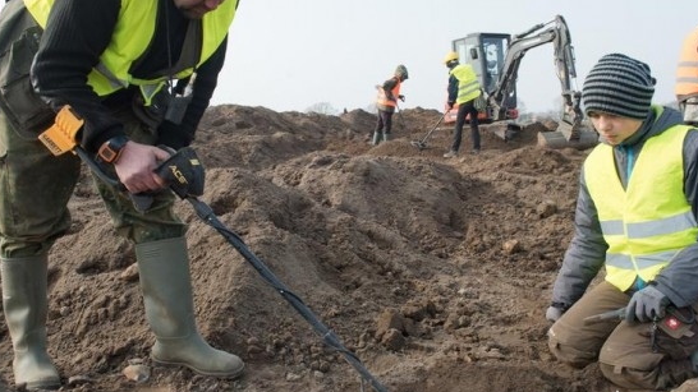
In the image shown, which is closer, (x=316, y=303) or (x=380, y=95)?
(x=316, y=303)

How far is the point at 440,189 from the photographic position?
726 cm

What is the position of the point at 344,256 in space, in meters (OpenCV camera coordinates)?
(-0.03, 0.35, 4.56)

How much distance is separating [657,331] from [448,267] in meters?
2.22

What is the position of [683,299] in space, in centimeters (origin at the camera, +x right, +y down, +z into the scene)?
(121, 38, 283)

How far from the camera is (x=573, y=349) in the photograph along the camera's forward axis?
3252mm

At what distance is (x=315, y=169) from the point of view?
7.26m

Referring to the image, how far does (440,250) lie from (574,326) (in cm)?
254

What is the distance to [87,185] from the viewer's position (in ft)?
26.0

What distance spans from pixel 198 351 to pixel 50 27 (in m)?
1.34

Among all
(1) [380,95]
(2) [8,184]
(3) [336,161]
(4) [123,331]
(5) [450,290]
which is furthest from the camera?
(1) [380,95]

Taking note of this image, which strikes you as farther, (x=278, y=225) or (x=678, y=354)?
(x=278, y=225)

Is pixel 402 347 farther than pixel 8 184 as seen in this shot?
Yes

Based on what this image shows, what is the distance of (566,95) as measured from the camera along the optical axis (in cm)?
1268

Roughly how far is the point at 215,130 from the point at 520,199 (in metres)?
8.51

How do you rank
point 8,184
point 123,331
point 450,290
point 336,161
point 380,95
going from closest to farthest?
point 8,184
point 123,331
point 450,290
point 336,161
point 380,95

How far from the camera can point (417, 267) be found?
4.91 metres

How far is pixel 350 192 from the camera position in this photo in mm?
6584

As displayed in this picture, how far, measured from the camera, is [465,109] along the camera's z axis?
12403 mm

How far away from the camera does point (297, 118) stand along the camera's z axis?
63.3 feet

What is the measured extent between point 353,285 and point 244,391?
1.37 metres

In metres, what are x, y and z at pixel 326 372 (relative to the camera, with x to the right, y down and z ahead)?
(-0.09, 0.74, 3.24)

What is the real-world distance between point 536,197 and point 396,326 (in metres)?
4.13
